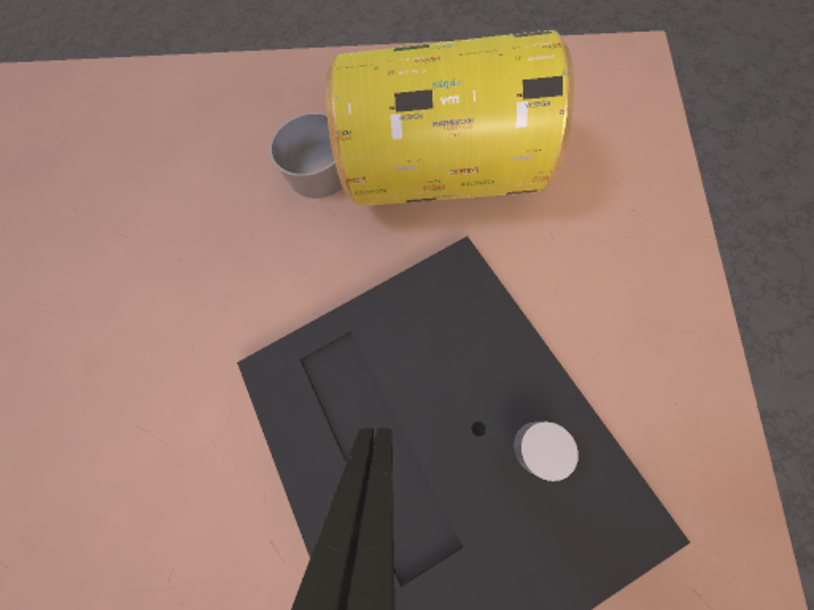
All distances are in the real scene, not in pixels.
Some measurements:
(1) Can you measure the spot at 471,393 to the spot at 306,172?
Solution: 17 centimetres
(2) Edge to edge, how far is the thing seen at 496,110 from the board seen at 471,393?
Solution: 2 centimetres
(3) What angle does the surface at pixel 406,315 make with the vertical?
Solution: 90 degrees
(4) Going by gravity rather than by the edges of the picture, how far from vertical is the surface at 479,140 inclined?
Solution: 34 degrees
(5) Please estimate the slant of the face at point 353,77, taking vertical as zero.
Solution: 84 degrees
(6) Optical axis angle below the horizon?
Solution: 70 degrees
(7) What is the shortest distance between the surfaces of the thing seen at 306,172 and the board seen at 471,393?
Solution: 7 centimetres
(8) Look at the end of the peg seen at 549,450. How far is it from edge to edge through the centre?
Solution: 2 centimetres
